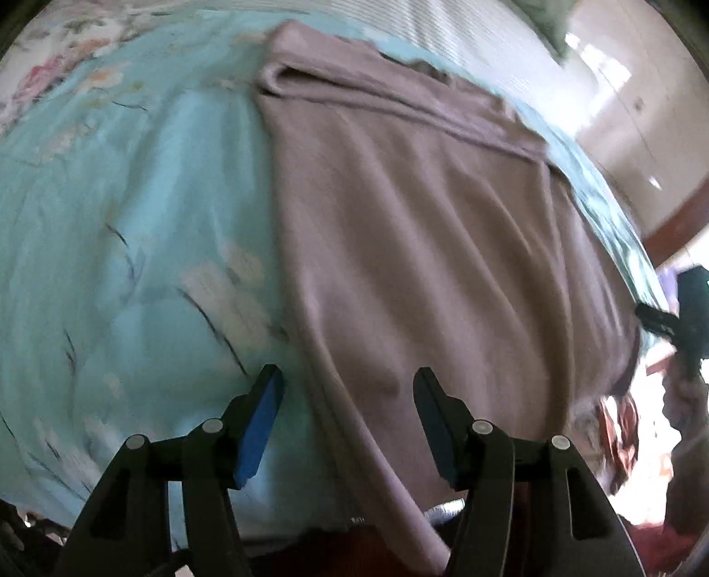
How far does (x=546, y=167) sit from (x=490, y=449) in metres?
0.416

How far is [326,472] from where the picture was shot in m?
0.101

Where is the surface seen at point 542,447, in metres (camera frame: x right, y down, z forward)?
(0.058, 0.048, 0.063)

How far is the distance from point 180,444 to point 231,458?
1.9 cm

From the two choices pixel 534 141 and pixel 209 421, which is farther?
pixel 534 141

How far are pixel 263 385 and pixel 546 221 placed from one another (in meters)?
0.286

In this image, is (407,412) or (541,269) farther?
(541,269)

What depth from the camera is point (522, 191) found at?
0.254 meters

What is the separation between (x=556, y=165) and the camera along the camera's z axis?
340mm

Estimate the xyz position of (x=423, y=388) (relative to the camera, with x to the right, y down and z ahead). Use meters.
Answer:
(0.027, 0.039, 0.104)

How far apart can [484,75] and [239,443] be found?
2.692 feet

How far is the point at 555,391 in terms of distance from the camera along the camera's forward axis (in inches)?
6.06

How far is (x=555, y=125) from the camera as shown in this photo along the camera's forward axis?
55.8cm

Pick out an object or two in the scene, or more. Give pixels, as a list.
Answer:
- sleeve (399, 106)
- turquoise floral bedsheet (125, 220)

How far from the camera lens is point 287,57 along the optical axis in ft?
0.684

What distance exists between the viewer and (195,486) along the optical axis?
0.047m

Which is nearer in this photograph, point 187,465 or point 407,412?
point 187,465

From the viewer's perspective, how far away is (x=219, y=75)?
0.189 m
